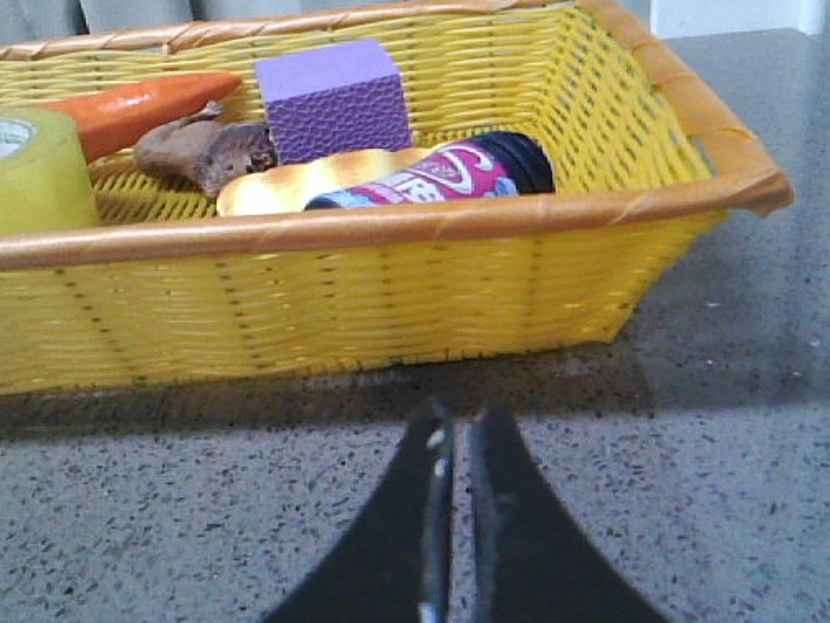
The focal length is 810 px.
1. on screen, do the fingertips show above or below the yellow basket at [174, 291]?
In the image, the fingertips are below the yellow basket at [174, 291].
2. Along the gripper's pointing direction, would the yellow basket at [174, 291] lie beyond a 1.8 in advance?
Yep
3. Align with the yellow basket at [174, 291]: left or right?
Left, as far as I can tell.
